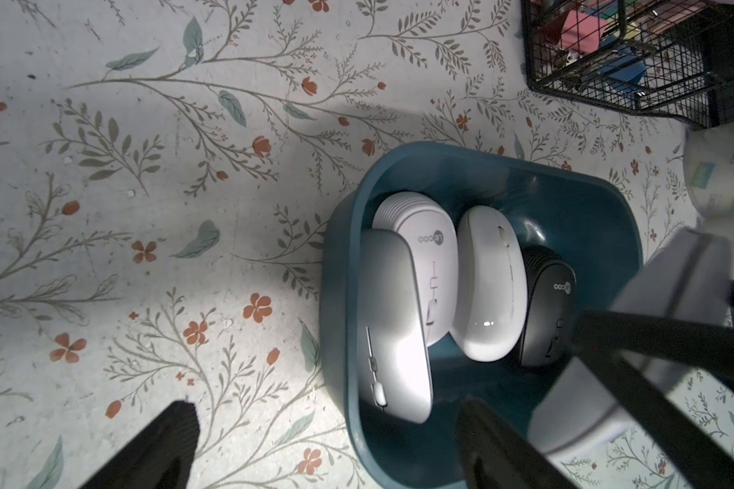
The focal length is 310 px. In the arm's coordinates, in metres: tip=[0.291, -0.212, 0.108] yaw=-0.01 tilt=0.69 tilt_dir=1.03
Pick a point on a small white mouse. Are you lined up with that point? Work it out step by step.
Small white mouse: pixel (493, 287)
Going straight down, the gripper lands at: (261, 349)
Offset right in the picture ≈ 0.153 m
Offset up in the picture ≈ 0.034 m
Picture right, in the arm's axes = (cos(yaw), sin(yaw)) = (cos(-0.01), sin(-0.01)) = (1.000, -0.010)
Picture up, in the arm's axes = (-sin(yaw), cos(yaw)) = (0.010, 1.000)
Move = offset right × picture right + offset up × picture up = 0.153 × (1.000, -0.010) + 0.034 × (0.010, 1.000) = (0.153, 0.032) m
New position = tip + move = (0.291, -0.212) + (0.153, 0.032) = (0.444, -0.180) m
Length of the move = √(0.153² + 0.032²) = 0.156 m
Lined up (within 0.02 m)? 0.156 ≥ 0.02, so no
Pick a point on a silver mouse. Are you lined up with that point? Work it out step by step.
Silver mouse: pixel (393, 354)
Going straight down, the gripper lands at: (261, 349)
Offset right in the picture ≈ 0.064 m
Offset up in the picture ≈ 0.000 m
Picture right, in the arm's axes = (cos(yaw), sin(yaw)) = (cos(-0.01), sin(-0.01)) = (1.000, -0.010)
Picture up, in the arm's axes = (-sin(yaw), cos(yaw)) = (0.010, 1.000)
Move = offset right × picture right + offset up × picture up = 0.064 × (1.000, -0.010) + 0.000 × (0.010, 1.000) = (0.064, -0.001) m
New position = tip + move = (0.291, -0.212) + (0.064, -0.001) = (0.355, -0.213) m
Length of the move = √(0.064² + (-0.001)²) = 0.064 m
Lined up (within 0.02 m)? 0.064 ≥ 0.02, so no
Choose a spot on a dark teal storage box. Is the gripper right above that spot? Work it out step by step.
Dark teal storage box: pixel (568, 211)
Going straight down, the gripper lands at: (261, 349)
Offset right in the picture ≈ 0.239 m
Offset up in the picture ≈ 0.088 m
Picture right, in the arm's axes = (cos(yaw), sin(yaw)) = (cos(-0.01), sin(-0.01)) = (1.000, -0.010)
Picture up, in the arm's axes = (-sin(yaw), cos(yaw)) = (0.010, 1.000)
Move = offset right × picture right + offset up × picture up = 0.239 × (1.000, -0.010) + 0.088 × (0.010, 1.000) = (0.240, 0.086) m
New position = tip + move = (0.291, -0.212) + (0.240, 0.086) = (0.531, -0.126) m
Length of the move = √(0.240² + 0.086²) = 0.255 m
Lined up (within 0.02 m)? 0.255 ≥ 0.02, so no
